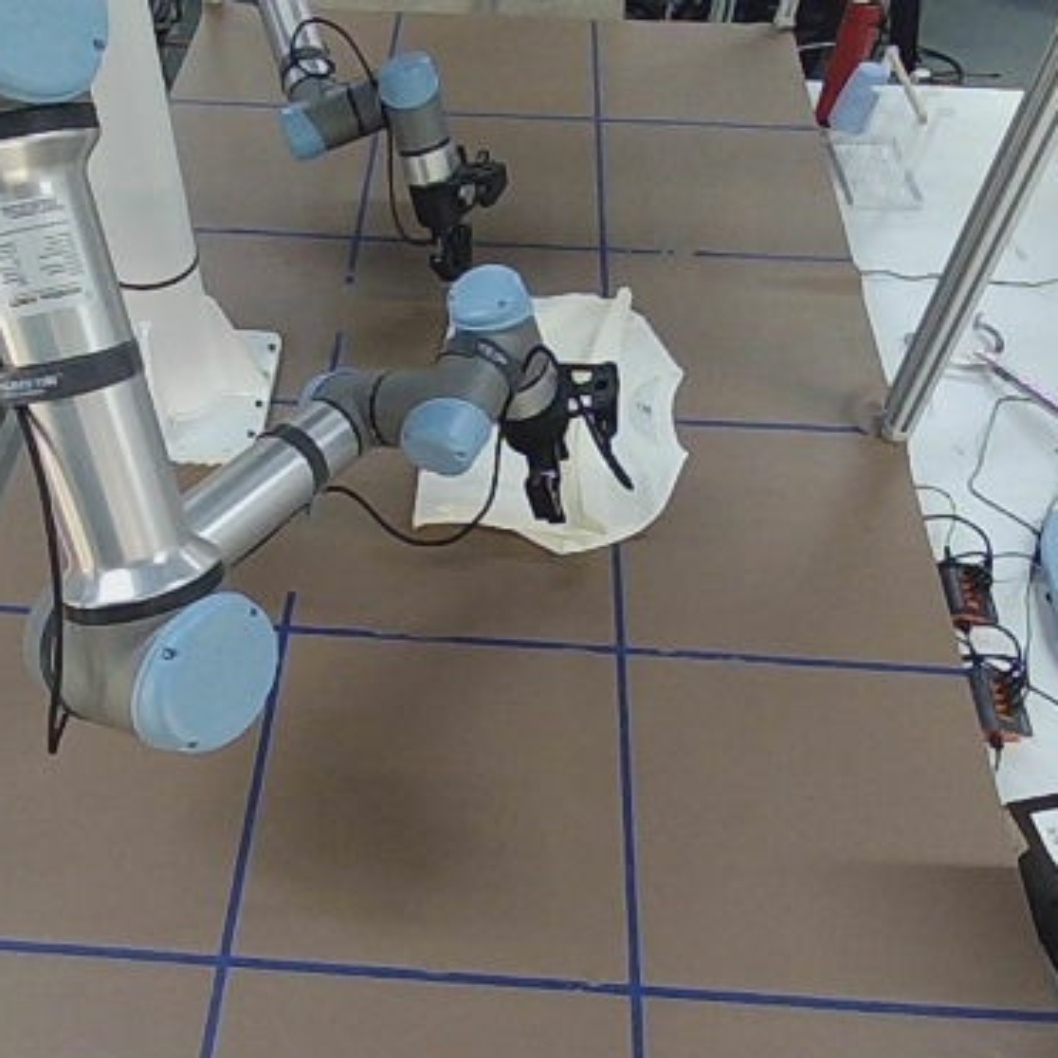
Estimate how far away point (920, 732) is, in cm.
117.2
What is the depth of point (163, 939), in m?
1.032
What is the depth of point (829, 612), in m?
1.266
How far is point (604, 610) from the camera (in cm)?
126.8
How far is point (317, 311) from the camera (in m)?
1.603
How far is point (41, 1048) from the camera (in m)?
0.973
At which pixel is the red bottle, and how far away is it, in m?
(851, 44), 1.981 m
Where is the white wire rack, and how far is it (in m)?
(877, 163), 2.007 m
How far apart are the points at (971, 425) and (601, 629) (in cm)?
79.4
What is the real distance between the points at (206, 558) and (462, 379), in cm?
35.6
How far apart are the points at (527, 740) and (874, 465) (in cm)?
65.1
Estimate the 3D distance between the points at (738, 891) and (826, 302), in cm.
101.4
